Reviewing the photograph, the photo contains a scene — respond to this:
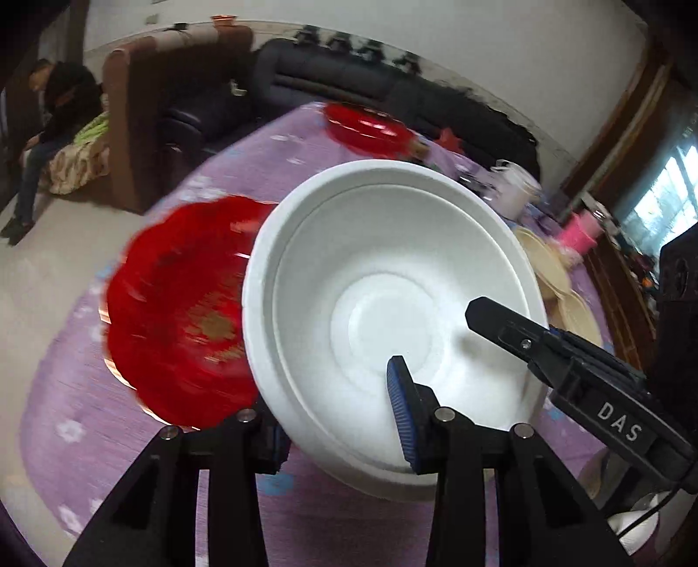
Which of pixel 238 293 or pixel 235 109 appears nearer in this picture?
pixel 238 293

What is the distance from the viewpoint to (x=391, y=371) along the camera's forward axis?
0.387 ft

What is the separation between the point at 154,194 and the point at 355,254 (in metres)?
1.523

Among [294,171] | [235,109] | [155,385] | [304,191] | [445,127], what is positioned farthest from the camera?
[445,127]

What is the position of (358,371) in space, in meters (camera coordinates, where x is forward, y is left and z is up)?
(0.131, -0.005, -0.039)

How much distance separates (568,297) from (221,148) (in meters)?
1.281

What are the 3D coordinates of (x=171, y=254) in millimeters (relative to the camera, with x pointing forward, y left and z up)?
(193, 151, 33)

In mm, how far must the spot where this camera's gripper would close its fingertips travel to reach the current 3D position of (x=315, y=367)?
22

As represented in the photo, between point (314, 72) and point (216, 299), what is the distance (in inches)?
56.89

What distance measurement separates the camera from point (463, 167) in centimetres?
56.8

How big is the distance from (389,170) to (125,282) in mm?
198

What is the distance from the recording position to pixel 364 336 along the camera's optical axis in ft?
0.466

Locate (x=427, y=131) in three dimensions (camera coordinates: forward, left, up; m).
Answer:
(1.211, -0.431, 0.873)

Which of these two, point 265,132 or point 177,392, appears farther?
point 265,132

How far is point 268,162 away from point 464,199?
305mm

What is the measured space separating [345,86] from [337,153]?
1077 mm

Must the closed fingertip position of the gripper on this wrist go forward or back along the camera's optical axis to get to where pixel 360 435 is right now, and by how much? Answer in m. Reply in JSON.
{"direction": "back", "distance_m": 0.028}

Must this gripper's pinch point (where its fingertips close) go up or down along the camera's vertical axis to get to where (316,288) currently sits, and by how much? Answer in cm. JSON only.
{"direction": "up", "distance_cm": 3.7}

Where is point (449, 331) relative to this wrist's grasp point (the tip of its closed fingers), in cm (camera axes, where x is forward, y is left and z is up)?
(2.8, -6.4, 1.1)

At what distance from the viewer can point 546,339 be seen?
9.5cm

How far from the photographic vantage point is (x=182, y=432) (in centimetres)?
6.7

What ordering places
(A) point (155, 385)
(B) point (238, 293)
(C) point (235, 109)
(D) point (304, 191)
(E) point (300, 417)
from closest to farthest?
(E) point (300, 417) < (D) point (304, 191) < (A) point (155, 385) < (B) point (238, 293) < (C) point (235, 109)

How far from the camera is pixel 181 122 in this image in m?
0.840

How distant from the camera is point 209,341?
19.2cm

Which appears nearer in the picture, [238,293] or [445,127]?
[238,293]

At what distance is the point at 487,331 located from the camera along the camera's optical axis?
12.4 centimetres

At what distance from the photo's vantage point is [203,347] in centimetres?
18.7
